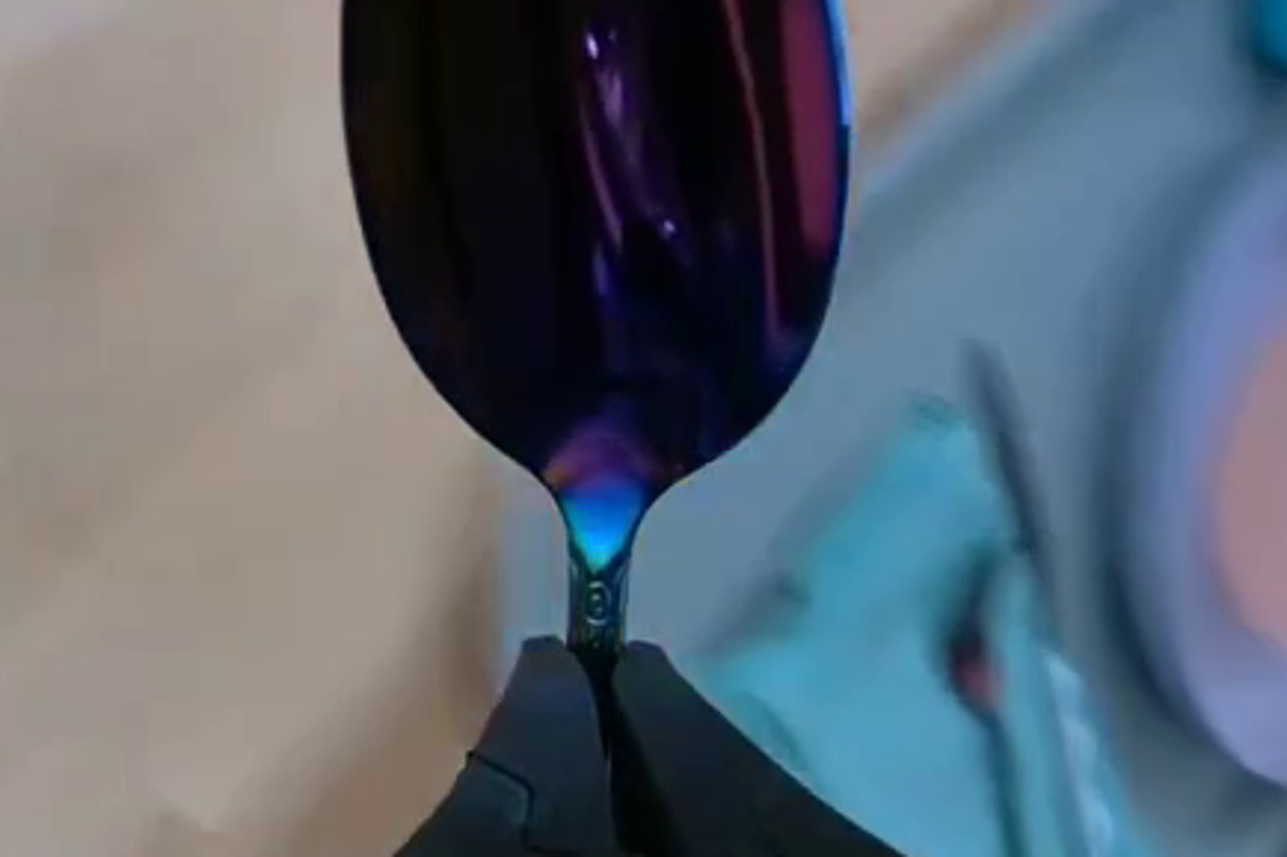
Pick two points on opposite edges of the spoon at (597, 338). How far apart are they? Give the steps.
Actual size ~ 4.3 cm
Edges: (404, 338), (814, 338)
Size in pixels = 814 - 404 = 410 px
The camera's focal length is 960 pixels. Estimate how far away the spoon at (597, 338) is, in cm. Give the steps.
Distance = focal length * actual size / size in pixels = 960 * 4.3 / 410 = 10.1 cm
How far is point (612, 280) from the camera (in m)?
0.097
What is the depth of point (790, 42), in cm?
9.1
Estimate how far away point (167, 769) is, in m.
0.210
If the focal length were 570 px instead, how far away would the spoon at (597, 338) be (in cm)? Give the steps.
Distance = focal length * actual size / size in pixels = 570 * 4.3 / 410 = 6.0 cm
